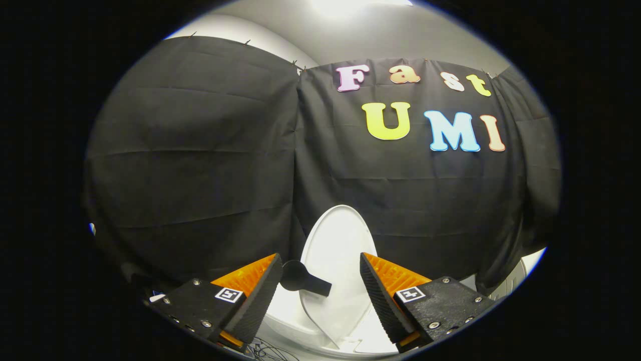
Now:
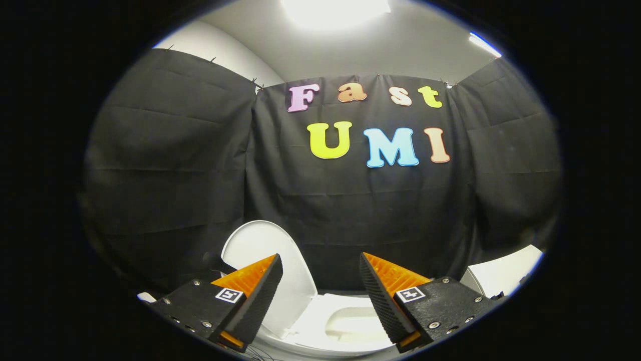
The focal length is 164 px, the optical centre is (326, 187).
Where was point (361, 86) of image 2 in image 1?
[413, 69]
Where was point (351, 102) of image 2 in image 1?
[405, 83]
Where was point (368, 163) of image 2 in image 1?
[432, 146]
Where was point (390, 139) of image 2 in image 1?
[451, 123]
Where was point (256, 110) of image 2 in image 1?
[302, 89]
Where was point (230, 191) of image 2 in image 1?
[278, 174]
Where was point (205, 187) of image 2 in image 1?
[249, 169]
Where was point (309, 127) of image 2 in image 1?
[364, 107]
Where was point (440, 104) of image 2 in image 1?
[489, 93]
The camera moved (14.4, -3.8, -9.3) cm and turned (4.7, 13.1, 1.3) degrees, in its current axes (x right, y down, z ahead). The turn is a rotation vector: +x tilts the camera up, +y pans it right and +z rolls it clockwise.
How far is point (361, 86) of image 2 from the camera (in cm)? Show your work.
In image 1: (413, 69)
Lens distortion: too large to triangulate
Estimated depth ≈ 110.4 cm
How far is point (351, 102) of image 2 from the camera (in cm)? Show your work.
In image 1: (405, 83)
Lens distortion: too large to triangulate
Estimated depth ≈ 111.1 cm
